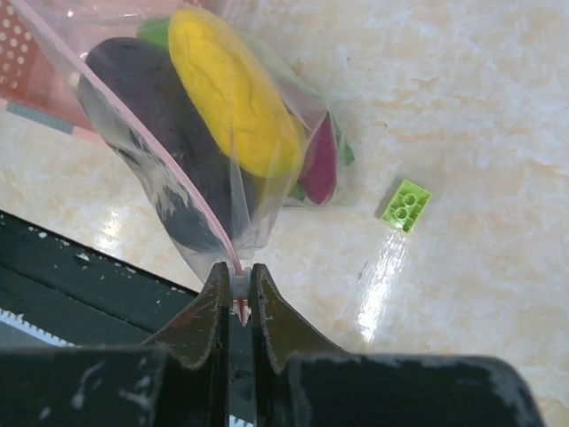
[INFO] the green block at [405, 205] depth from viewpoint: 402 millimetres
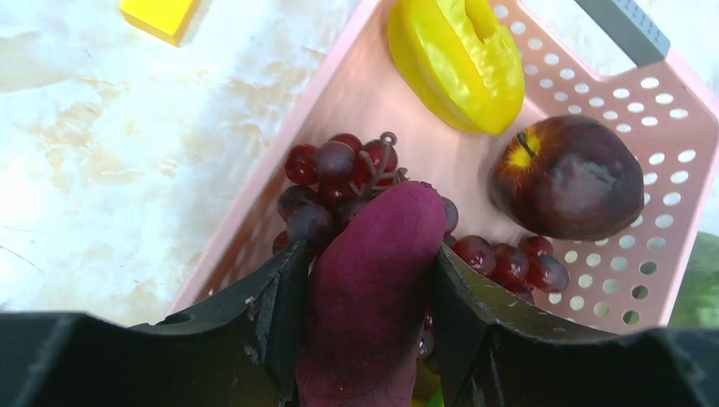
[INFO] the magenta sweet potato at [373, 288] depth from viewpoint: 113 millimetres
